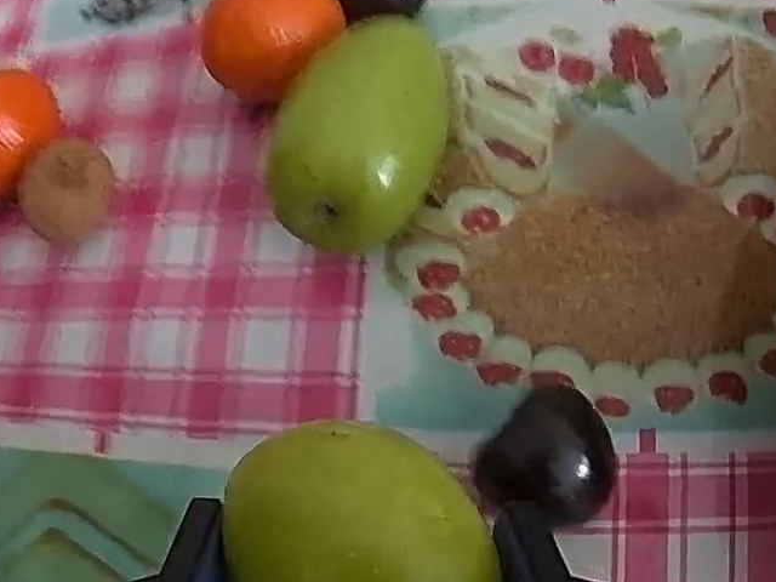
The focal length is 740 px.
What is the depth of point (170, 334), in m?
0.171
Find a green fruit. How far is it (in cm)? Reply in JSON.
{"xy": [363, 571], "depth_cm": 9.3}
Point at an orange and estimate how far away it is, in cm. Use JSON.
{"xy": [269, 20], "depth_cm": 16.1}
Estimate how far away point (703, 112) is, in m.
0.160
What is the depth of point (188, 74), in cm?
19.7
